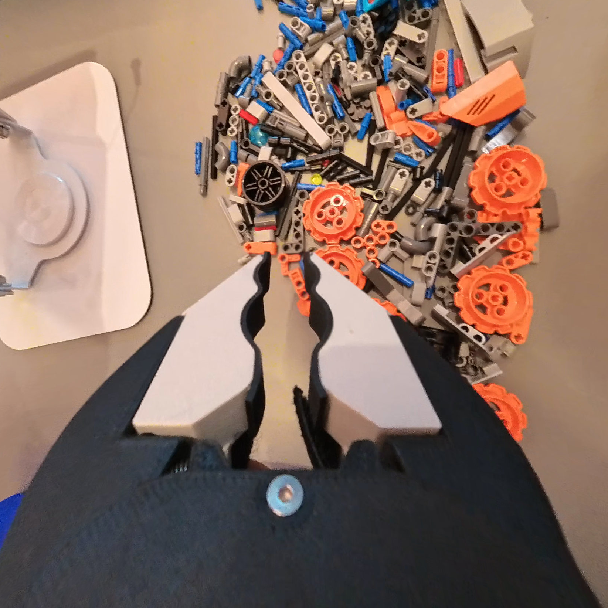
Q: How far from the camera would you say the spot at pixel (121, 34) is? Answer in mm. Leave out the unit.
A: 227
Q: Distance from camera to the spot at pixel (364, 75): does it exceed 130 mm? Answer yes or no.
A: yes
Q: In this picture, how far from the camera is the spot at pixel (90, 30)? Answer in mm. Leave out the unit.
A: 232
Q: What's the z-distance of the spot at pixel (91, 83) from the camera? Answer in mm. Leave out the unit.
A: 231
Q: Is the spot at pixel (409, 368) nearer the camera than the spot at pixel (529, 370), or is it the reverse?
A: spot at pixel (409, 368)
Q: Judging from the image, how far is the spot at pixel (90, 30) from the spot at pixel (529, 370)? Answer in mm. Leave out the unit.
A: 421
